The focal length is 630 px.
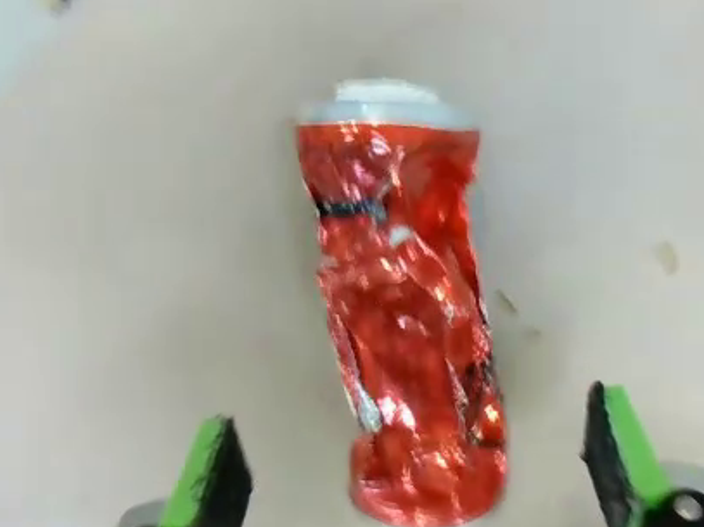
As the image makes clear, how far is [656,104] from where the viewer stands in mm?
189

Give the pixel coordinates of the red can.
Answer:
(400, 317)

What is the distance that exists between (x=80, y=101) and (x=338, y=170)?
107mm

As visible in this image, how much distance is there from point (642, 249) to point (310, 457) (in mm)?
141

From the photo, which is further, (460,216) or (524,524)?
(524,524)

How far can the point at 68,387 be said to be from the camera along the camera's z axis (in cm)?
22.7

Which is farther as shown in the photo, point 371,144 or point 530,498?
point 530,498

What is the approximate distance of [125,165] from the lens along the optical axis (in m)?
0.21

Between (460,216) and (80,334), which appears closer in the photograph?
(460,216)

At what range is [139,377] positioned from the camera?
0.22 metres

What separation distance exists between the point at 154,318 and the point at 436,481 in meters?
0.11

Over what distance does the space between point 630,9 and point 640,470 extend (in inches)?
5.95

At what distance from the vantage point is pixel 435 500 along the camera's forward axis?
17.3 centimetres

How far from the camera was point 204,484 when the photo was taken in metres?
0.12

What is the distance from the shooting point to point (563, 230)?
0.20 m

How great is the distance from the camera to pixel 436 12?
18.9cm

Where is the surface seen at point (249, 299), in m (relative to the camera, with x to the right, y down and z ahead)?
(-0.035, 0.012, 0.214)

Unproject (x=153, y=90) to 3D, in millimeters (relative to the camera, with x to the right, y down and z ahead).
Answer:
(-68, -58, 200)
